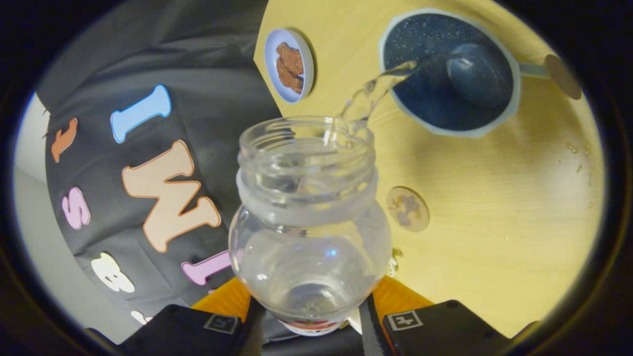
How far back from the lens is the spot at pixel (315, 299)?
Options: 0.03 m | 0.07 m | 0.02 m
0.07 m
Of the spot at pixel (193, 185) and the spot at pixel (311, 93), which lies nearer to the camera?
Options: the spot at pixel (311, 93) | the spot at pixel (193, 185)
the spot at pixel (311, 93)
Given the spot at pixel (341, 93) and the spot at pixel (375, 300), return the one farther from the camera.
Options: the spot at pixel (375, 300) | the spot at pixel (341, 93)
the spot at pixel (341, 93)
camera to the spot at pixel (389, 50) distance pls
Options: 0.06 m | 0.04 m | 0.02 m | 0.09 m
0.09 m
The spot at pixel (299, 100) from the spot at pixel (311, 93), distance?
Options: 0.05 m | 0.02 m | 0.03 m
0.03 m
